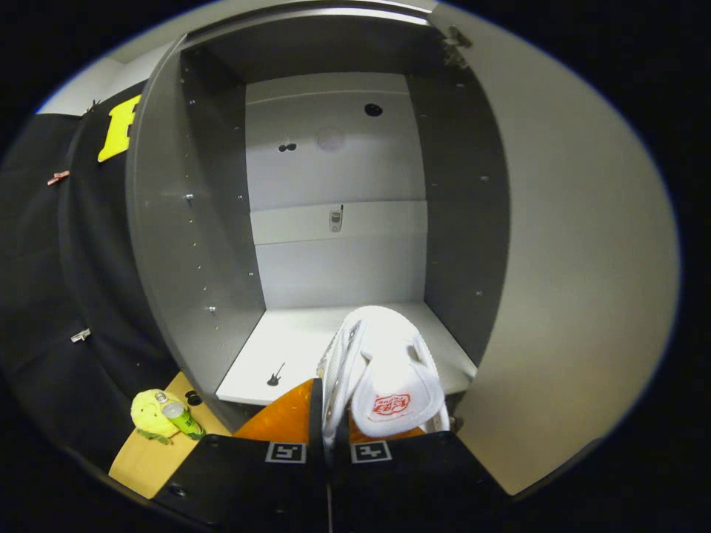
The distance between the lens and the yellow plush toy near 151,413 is 323 mm.
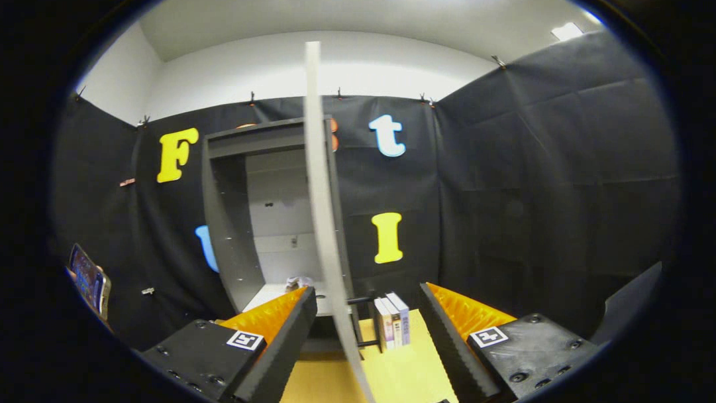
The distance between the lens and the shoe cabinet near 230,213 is 651 mm.
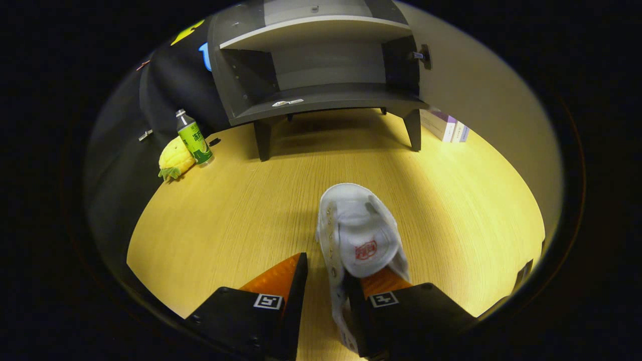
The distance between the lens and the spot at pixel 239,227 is 230 mm.
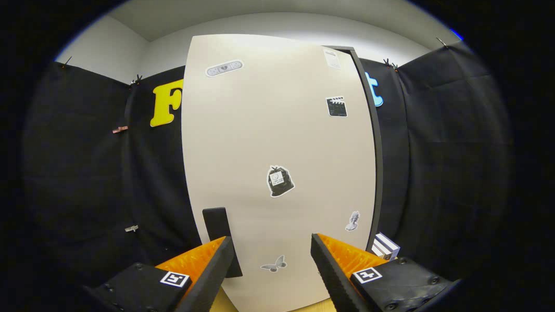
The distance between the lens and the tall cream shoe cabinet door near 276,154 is 264 mm.
